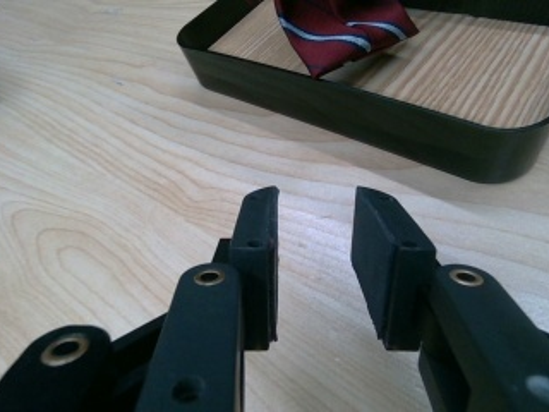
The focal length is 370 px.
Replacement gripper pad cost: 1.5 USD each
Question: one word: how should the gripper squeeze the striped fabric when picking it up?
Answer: Gently

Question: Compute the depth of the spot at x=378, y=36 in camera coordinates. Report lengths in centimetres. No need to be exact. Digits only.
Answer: 17

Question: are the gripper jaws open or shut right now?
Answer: Open, nothing between them

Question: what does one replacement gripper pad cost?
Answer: 1.5 USD

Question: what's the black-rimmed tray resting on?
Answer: The tray is resting on a light wood-grain surface.

